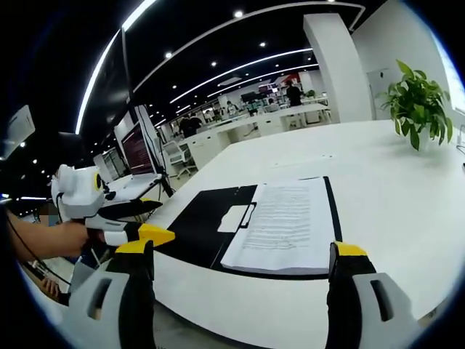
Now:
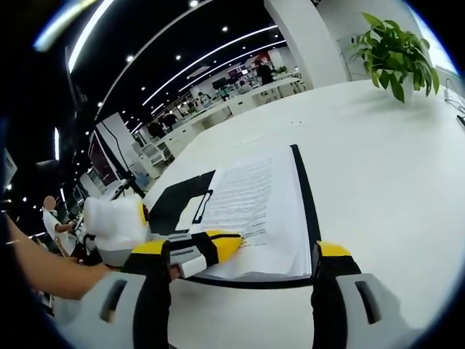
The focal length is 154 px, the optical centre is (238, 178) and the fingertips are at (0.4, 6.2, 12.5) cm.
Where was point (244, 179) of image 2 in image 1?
[284, 197]
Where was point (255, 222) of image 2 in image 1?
[297, 232]
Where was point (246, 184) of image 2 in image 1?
[286, 201]
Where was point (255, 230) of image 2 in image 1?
[298, 237]
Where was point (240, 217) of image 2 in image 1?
[284, 226]
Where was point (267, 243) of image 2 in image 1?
[308, 247]
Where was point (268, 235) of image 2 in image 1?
[308, 242]
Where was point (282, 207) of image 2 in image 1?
[318, 224]
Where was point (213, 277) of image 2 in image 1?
[256, 269]
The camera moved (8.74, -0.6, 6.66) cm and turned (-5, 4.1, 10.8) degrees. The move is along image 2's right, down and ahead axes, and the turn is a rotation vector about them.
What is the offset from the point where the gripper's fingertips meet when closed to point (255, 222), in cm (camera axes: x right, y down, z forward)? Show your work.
Same point in image 1: (297, 232)
Lens distortion: too large to triangulate
Depth ≈ 22.3 cm
Right of the camera ≈ 2.5 cm
Down from the camera ≈ 6.6 cm
Offset = (right, down, depth) - fingertips = (2.5, 6.6, 22.3) - (0.4, 6.2, 12.5) = (2.1, 0.4, 9.8) cm
Is that point where the fingertips would close? no
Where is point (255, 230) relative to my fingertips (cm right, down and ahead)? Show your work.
Same point in image 1: (298, 237)
Lens distortion: too large to triangulate
Depth ≈ 21.0 cm
Right of the camera ≈ 2.4 cm
Down from the camera ≈ 7.5 cm
Offset = (right, down, depth) - fingertips = (2.4, 7.5, 21.0) - (0.4, 6.2, 12.5) = (2.0, 1.3, 8.5) cm
Is that point where the fingertips would close? no
